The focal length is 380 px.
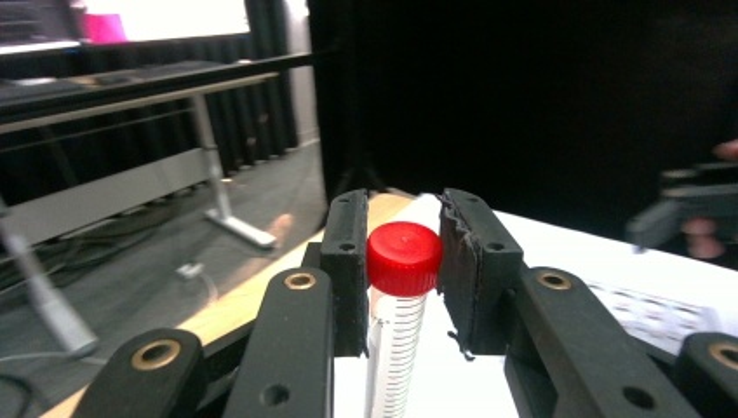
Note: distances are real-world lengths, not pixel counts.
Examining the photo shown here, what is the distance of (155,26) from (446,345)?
1827mm

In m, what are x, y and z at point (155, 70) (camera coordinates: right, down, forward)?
(-0.789, -0.516, 1.390)

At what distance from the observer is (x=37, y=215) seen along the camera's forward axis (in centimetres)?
132.2

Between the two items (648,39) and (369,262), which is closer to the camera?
(369,262)

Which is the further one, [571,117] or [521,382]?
[571,117]

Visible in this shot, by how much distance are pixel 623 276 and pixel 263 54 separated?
2308 millimetres

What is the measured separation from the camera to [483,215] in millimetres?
89

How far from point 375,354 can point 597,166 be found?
1073 mm

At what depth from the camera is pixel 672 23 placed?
0.809 m

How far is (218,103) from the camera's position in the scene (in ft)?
7.117

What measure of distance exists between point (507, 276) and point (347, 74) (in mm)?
1469

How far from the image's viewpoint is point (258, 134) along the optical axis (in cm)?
245.2

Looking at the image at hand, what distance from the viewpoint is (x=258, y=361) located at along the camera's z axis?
5.1 cm

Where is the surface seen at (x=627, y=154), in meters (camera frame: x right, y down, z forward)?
(0.644, -0.139, 0.934)

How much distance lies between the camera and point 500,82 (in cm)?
109.0

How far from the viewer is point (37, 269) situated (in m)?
1.311

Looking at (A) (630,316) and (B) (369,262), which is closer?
(B) (369,262)
